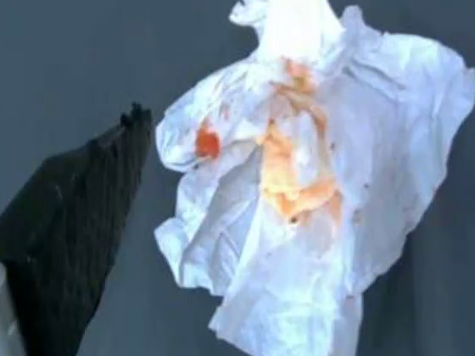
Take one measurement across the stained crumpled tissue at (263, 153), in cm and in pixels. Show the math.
Real size ≈ 9.1 cm
Edges: (166, 110), (418, 223)
Size in pixels = √((418 − 166)² + (223 − 110)²) = 276 px
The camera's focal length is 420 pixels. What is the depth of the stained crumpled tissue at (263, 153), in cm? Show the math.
Distance = focal length × real size / size in pixels = 420 × 9.1 / 276 = 13.8 cm
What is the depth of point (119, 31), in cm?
15.3
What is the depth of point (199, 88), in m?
0.138
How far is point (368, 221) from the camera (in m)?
0.131
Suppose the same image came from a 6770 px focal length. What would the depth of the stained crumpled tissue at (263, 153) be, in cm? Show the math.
Distance = focal length × real size / size in pixels = 6770 × 9.1 / 276 = 223.2 cm
